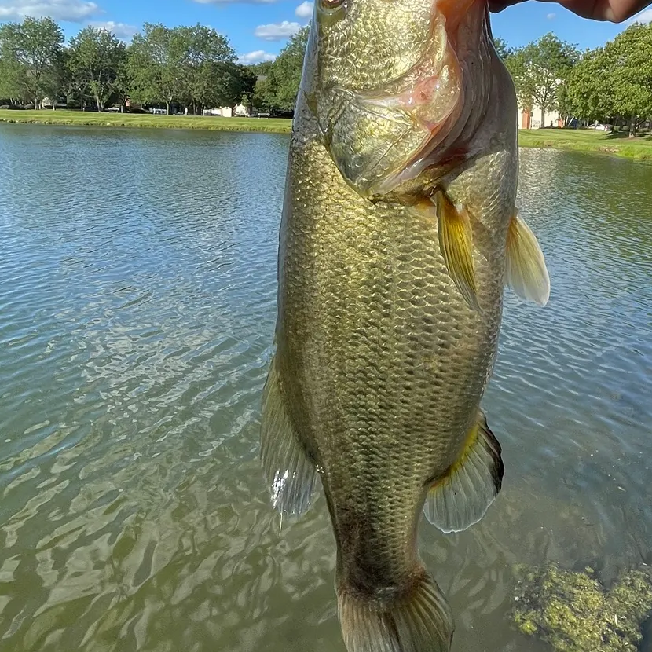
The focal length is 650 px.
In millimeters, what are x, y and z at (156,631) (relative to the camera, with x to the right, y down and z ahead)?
(-1429, 2649, 6166)

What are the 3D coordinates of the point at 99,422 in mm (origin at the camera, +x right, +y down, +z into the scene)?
(-3031, 1288, 9606)

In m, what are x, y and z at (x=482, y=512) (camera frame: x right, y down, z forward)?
(0.65, 0.76, 2.65)

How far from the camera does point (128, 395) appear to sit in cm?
1029

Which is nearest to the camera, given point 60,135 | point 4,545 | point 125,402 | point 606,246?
point 4,545

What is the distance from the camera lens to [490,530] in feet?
22.6

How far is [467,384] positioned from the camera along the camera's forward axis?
2494mm

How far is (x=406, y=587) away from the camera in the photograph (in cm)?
291

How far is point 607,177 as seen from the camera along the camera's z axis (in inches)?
1492

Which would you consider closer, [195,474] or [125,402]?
[195,474]

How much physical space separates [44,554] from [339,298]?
5968mm

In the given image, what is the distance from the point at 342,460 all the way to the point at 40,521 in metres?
6.01

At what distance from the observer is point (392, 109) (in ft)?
7.45

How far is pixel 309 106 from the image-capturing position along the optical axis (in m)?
2.55

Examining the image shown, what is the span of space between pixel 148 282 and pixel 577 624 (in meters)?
12.4

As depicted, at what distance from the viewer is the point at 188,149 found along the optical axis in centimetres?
5288

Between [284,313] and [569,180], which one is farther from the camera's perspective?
[569,180]

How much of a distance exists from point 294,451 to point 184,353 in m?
8.94

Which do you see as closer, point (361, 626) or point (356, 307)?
point (356, 307)

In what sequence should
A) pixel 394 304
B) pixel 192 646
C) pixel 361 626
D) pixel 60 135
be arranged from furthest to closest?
pixel 60 135, pixel 192 646, pixel 361 626, pixel 394 304

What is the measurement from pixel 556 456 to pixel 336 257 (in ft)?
22.1

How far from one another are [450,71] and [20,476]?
7.88m

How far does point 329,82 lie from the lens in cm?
242
